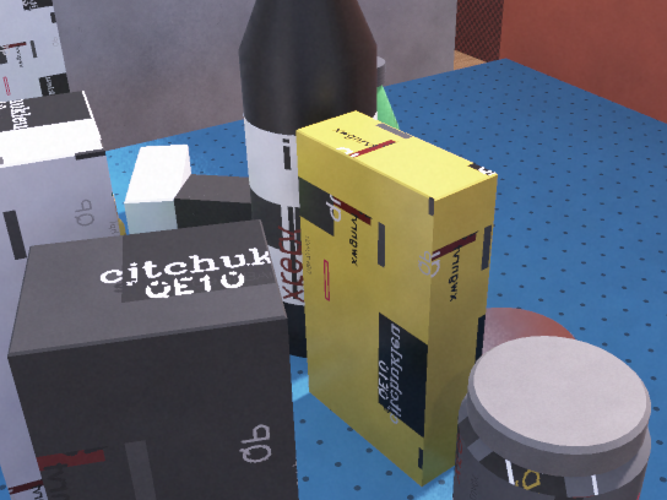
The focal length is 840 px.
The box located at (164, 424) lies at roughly 0.273 m from the camera.
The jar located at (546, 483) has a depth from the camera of 0.303 m.
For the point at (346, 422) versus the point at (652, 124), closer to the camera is the point at (346, 422).
